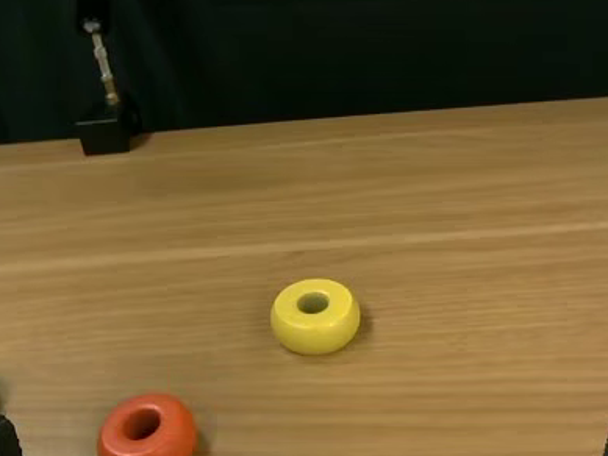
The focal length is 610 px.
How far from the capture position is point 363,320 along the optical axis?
0.348 metres

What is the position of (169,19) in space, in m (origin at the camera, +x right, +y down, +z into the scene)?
(-0.149, -0.232, 0.674)

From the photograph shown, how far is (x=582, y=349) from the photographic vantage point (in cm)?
31.1

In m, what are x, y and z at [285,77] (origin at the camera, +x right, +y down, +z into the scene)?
(-0.021, -0.174, 0.699)

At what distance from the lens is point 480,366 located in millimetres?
309

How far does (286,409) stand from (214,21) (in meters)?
0.500

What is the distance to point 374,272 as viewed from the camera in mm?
386

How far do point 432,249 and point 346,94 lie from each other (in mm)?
348

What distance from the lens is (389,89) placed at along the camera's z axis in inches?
27.52

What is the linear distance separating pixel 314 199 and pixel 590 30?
0.398 metres

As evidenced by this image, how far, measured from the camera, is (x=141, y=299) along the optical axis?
0.388 m

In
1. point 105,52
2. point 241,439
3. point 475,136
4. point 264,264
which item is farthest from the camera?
point 105,52

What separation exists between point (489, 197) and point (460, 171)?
0.047m

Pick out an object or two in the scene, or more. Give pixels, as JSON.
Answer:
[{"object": "yellow ring", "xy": [314, 334]}]

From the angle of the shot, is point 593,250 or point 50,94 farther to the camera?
point 50,94

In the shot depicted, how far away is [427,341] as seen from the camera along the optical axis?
0.329 m

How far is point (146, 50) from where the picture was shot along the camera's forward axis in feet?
2.274

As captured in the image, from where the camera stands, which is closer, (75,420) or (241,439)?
(241,439)
